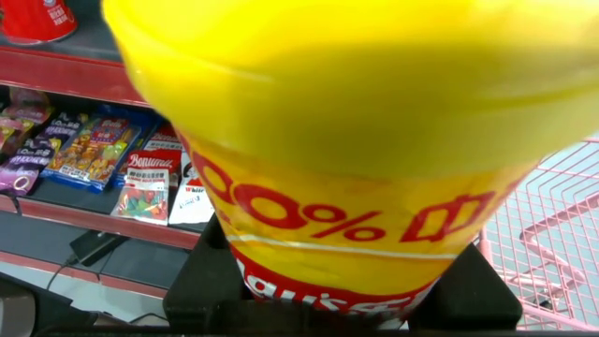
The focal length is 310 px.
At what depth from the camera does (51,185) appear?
2.305 ft

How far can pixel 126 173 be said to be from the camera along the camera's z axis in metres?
0.689

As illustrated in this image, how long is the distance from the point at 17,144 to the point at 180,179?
45.2 centimetres

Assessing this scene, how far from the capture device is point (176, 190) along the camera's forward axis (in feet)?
2.227

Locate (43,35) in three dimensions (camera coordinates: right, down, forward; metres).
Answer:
(-0.261, -0.140, 0.312)

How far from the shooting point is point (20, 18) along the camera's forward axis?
0.303 metres

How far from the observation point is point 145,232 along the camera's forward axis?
26.26 inches

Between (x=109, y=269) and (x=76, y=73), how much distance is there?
89.1cm

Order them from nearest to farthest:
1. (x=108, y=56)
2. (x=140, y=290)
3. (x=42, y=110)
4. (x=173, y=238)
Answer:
(x=108, y=56), (x=173, y=238), (x=42, y=110), (x=140, y=290)

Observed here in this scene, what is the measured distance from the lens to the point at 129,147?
0.731 metres

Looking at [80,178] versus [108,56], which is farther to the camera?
[80,178]

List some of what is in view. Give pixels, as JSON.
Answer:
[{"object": "pink wire cart", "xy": [552, 253]}]

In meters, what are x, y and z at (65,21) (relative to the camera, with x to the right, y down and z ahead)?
(-0.245, -0.158, 0.319)

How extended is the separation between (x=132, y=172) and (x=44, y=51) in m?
0.413

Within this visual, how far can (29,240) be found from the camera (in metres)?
1.007

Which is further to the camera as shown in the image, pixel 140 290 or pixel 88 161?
pixel 140 290

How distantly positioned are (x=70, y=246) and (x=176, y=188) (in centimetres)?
60.0

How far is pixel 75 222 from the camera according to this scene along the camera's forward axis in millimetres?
699
